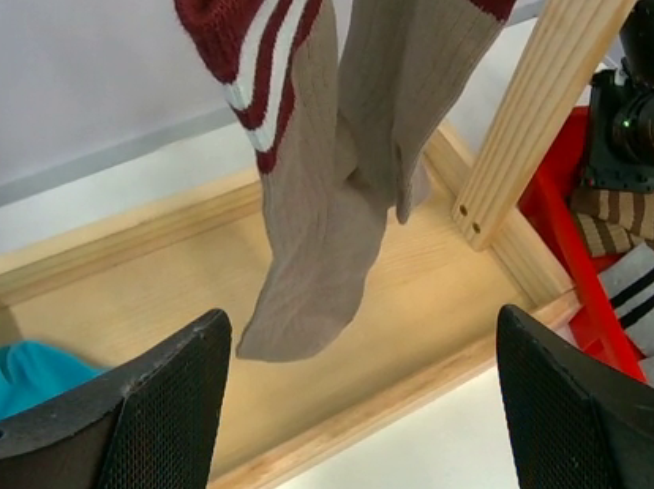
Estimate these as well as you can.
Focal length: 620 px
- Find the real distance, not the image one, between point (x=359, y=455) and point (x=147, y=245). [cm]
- Approx. 24.3 cm.
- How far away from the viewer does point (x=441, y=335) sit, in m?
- Approx. 0.518 m.
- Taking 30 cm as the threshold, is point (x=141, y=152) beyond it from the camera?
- Yes.
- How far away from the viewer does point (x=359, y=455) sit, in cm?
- Approx. 46.8 cm.
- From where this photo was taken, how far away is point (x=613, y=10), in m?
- Approx. 0.335 m.
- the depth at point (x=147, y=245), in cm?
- Approx. 52.8 cm.
